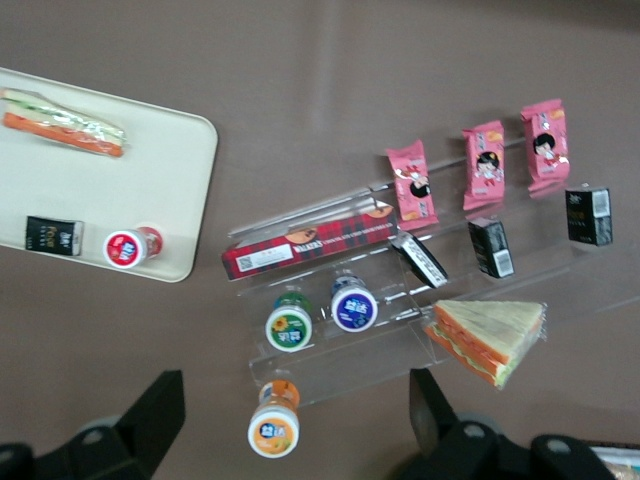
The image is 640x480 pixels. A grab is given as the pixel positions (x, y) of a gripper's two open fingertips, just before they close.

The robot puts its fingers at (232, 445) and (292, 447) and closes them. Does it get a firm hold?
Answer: No

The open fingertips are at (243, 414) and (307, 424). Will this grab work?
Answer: Yes

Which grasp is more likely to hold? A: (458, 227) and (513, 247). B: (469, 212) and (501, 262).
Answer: A

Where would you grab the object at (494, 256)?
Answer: [[467, 255], [509, 239]]

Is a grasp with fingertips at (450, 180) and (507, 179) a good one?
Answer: Yes

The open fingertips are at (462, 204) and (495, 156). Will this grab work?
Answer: No

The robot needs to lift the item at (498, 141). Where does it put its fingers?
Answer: [[452, 166], [504, 162]]

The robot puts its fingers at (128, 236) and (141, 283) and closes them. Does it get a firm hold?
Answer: No

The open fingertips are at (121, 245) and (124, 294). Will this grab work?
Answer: No

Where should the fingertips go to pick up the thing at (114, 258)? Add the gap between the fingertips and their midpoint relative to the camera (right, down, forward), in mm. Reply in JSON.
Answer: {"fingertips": [[125, 222], [142, 270]], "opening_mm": 73, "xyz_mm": [-280, 9, 565]}

